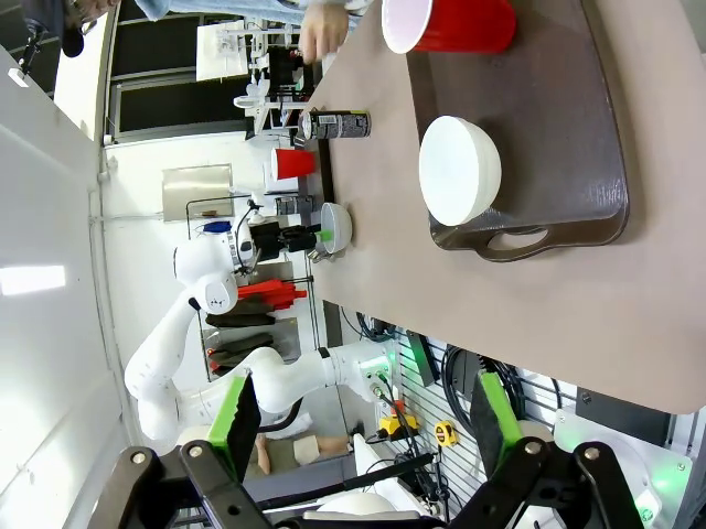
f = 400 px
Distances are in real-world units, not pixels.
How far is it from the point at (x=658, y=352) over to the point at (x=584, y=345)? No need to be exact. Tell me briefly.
Roughly 80 mm in a straight line.
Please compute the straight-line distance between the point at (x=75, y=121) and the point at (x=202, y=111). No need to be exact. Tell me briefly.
They're about 1518 mm apart.
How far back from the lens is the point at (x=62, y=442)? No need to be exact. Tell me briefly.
Looks like 2327 mm.
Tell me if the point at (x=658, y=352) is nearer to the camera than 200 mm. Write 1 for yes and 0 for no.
0
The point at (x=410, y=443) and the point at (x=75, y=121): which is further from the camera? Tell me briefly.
It's the point at (x=75, y=121).
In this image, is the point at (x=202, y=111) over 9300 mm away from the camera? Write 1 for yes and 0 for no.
0
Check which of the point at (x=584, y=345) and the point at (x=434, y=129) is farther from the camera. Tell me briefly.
The point at (x=434, y=129), I'd say.
